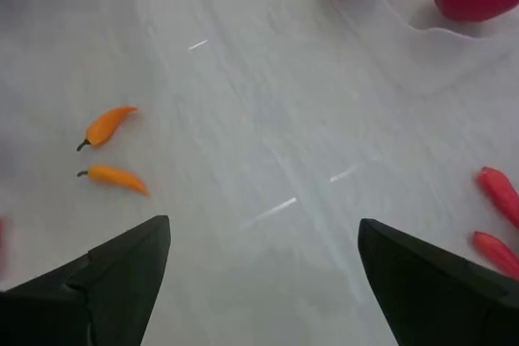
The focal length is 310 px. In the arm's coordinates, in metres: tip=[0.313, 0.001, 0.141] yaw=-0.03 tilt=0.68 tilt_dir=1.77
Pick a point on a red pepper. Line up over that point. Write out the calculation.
Red pepper: pixel (493, 182)
Where the gripper would land: (284, 251)
Error right in the image ~ 0.160 m
Error up in the image ~ 0.051 m
Image right, in the arm's axes = (cos(yaw), sin(yaw)) = (cos(-0.03), sin(-0.03)) = (1.000, -0.030)
Image up, in the arm's axes = (-sin(yaw), cos(yaw)) = (0.030, 1.000)
Move = error right * image right + error up * image up = 0.160 * (1.000, -0.030) + 0.051 * (0.030, 1.000) = (0.162, 0.046) m
New position = tip + move = (0.313, 0.001) + (0.162, 0.046) = (0.475, 0.047) m
Distance to move = sqrt(0.162**2 + 0.046**2) = 0.168 m
Lined up already (within 0.02 m)? 0.168 >= 0.02, so no
